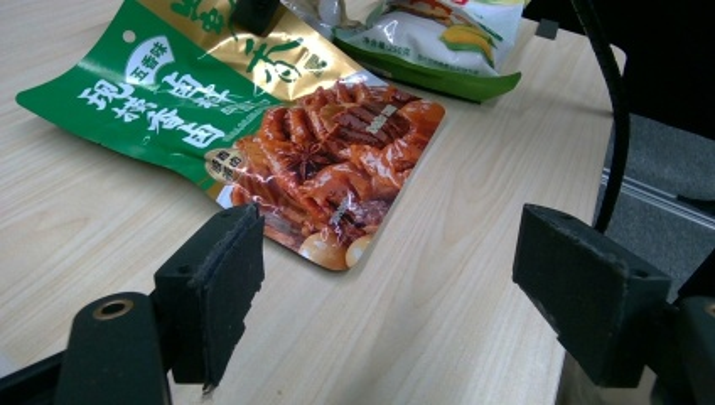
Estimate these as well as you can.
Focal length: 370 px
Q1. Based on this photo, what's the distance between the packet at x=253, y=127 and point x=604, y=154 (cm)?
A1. approx. 24.7 cm

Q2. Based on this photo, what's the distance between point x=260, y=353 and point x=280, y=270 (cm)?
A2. approx. 4.1 cm

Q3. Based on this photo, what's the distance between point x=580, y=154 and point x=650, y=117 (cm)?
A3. approx. 115.9 cm

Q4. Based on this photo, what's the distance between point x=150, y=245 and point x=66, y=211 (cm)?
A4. approx. 5.5 cm

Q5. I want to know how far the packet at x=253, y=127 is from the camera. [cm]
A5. approx. 22.7 cm

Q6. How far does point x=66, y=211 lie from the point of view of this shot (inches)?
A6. approx. 7.7 in

